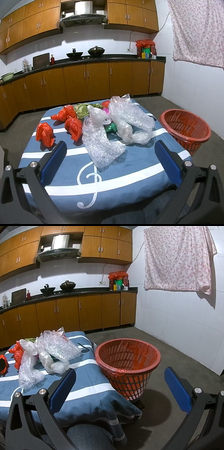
sensor-to-whole basket at 128,362 distance: 0.59 m
the point at 141,350 depth (from camera): 0.54 m
depth separation the point at 180,386 to the point at 166,356: 1.15 m
the point at 159,293 compared to the point at 104,396, nearer: The point at 104,396
the point at 156,403 depth: 0.63 m
the point at 104,396 → the whole basket at 128,362 length: 0.37 m
the point at 200,288 camera distance: 0.77 m
